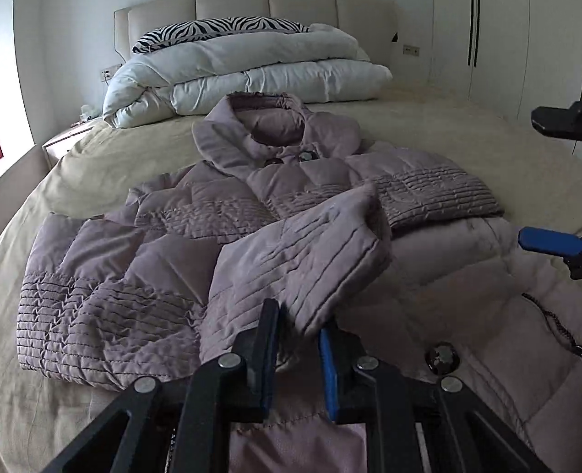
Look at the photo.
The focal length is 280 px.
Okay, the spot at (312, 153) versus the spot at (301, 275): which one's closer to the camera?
The spot at (301, 275), by the look of it.
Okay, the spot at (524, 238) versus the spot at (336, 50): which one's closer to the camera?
The spot at (524, 238), by the look of it.
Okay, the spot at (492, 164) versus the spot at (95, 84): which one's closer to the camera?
The spot at (492, 164), by the look of it.
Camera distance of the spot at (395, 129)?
Around 23.8 in.
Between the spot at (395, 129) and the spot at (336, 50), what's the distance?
~15.9 in
